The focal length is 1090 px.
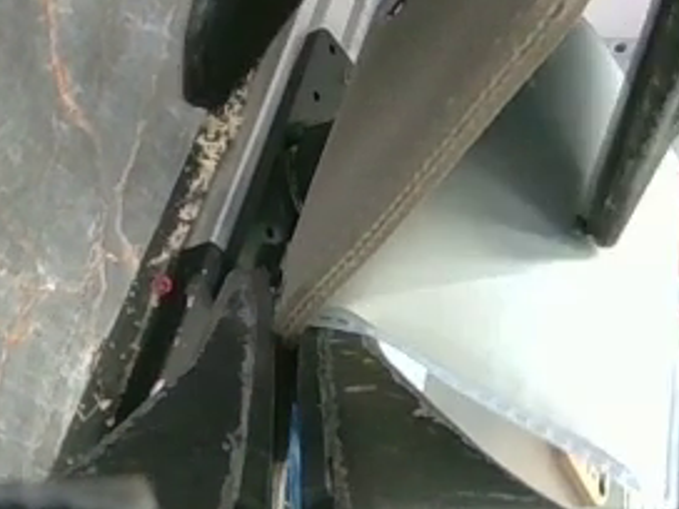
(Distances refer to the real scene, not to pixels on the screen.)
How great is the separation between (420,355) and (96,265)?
0.353m

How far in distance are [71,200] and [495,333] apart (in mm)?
349

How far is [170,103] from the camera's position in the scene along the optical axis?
52.3 centimetres

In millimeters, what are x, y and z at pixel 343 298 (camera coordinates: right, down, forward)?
(0, 5, 127)

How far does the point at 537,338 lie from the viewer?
0.463ft

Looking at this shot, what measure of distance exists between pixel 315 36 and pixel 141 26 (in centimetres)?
14.3

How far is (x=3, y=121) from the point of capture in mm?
434

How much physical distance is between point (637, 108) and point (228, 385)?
0.231 feet

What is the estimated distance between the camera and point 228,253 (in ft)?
1.773

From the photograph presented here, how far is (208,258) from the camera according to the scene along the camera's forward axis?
1.743ft

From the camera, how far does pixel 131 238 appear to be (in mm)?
486

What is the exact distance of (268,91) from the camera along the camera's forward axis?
597 millimetres

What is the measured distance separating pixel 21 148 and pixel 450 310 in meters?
0.341

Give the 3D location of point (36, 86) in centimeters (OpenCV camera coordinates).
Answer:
(-12.9, -7.2, 45.1)

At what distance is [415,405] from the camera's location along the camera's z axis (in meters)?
0.097

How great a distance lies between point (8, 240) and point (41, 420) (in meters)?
0.072

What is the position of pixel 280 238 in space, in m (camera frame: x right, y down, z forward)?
(-0.031, -0.009, 0.561)

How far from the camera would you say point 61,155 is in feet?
1.497
